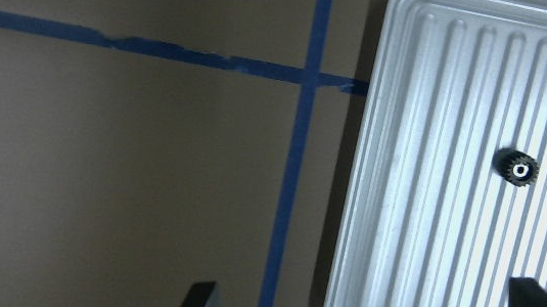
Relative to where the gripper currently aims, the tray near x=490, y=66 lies 9 cm to the right and 8 cm up.
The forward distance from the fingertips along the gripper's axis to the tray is 16 cm.
